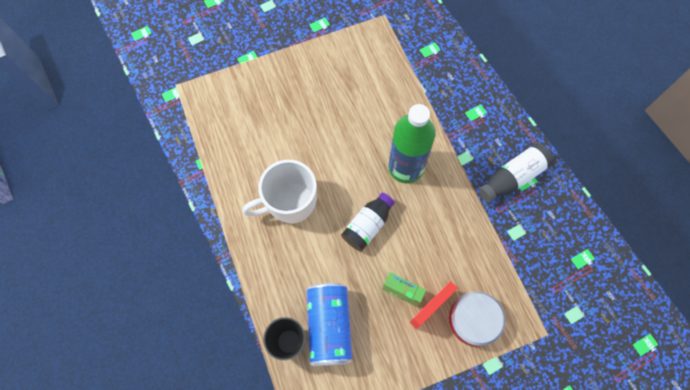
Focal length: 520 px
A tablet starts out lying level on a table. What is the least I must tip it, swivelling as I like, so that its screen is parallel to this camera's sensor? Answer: 20°
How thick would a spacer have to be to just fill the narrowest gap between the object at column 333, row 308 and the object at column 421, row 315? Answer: 4 in
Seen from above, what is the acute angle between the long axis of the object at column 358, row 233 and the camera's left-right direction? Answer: 51°
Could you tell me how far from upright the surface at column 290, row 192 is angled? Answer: 90°
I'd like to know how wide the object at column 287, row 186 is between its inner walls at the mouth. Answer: 3 in
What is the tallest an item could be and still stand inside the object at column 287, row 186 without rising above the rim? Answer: 3 in
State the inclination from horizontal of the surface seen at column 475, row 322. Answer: 0°
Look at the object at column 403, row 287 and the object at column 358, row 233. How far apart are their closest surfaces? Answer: 2 in
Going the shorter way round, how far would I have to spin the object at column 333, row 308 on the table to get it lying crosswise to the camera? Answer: 86°
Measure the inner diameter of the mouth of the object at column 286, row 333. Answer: 2 in
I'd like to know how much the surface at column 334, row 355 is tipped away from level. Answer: 10°
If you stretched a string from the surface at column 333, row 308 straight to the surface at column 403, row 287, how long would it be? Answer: 5 in
